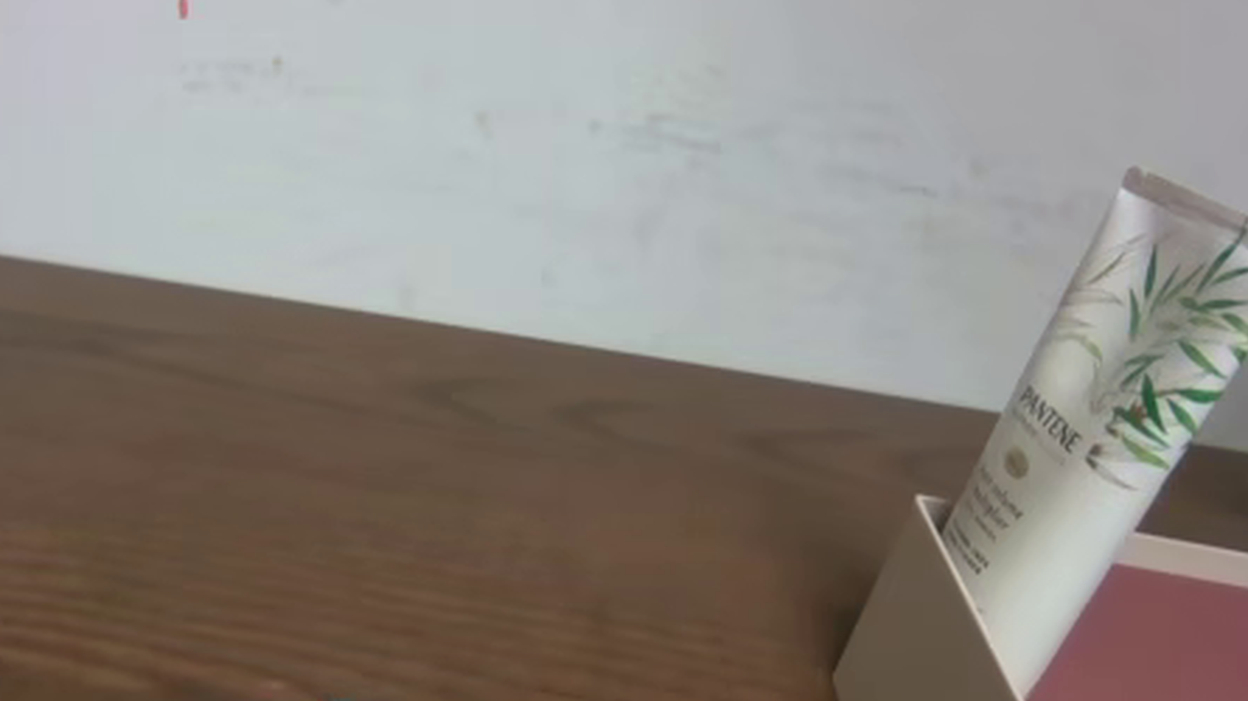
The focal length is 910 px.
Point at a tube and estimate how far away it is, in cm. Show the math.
Position in the image: (1187, 278)
Edges: (1016, 390), (1167, 470)
Size in the image = √((1167 - 1016)² + (470 - 390)²) = 171 px
Real size ≈ 4.6 cm
Depth = focal length × real size / size in the image = 910 × 4.6 / 171 = 24.5 cm
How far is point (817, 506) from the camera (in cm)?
49.0
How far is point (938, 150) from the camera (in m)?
0.55
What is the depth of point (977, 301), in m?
0.60
